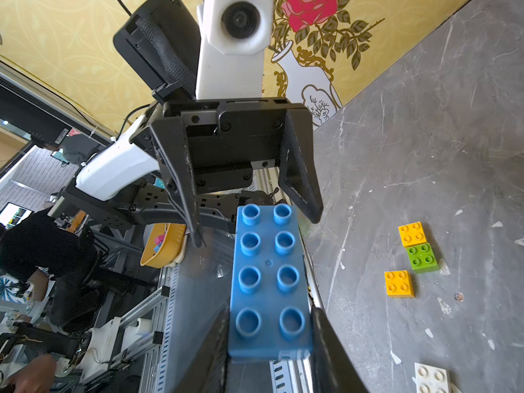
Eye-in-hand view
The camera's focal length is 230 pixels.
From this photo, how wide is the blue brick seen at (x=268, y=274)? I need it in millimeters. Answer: roughly 31 millimeters
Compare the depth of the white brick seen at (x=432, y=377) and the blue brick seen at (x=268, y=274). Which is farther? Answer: The white brick, by depth.
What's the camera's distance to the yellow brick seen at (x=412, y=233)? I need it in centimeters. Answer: Close to 35.2 centimeters.
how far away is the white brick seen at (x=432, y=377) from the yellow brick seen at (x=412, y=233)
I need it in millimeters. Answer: Best guess: 167 millimeters.
